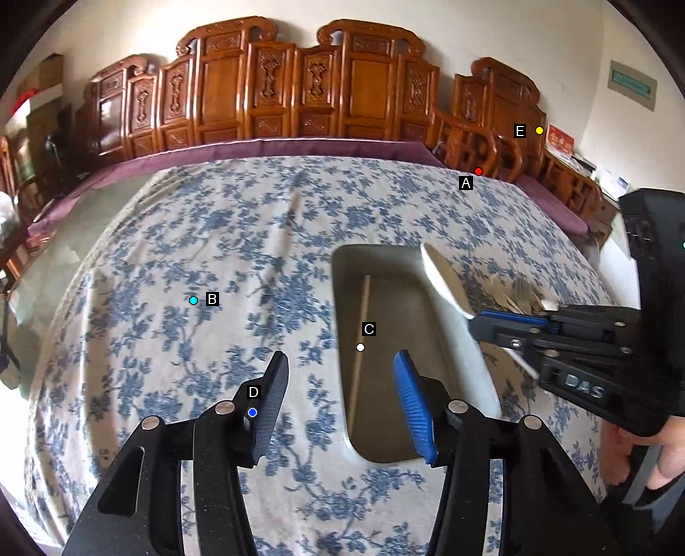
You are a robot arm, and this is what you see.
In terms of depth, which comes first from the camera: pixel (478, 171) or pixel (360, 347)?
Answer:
pixel (360, 347)
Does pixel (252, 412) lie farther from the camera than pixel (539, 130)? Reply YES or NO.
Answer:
NO
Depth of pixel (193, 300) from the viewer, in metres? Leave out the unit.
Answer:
0.271
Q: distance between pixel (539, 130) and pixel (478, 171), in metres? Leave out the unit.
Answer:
0.956
